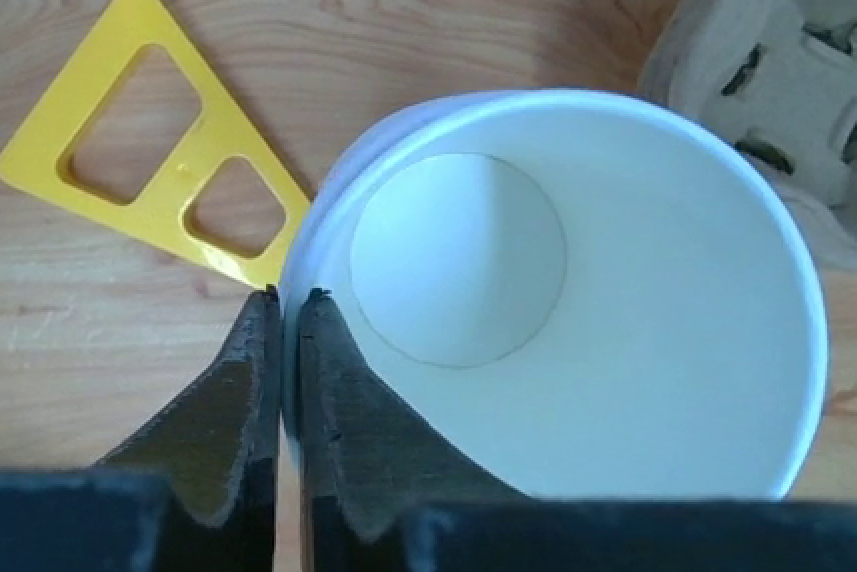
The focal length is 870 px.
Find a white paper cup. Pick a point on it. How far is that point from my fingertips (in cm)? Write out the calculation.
Where the fingertips would meet: at (293, 311), depth ≈ 14.9 cm
White paper cup: at (552, 251), depth ≈ 19.7 cm
Forward = object depth - fingertip depth = 19.7 - 14.9 = 4.8 cm
Right of the fingertips ≈ 5.9 cm
Down from the fingertips ≈ -0.8 cm
Straight-line distance = √(forward² + right² + down²) = √(4.8² + 5.9² + (-0.8)²) = 7.6 cm
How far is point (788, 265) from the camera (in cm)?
13.8
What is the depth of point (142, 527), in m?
0.032
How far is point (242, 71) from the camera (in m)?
0.351
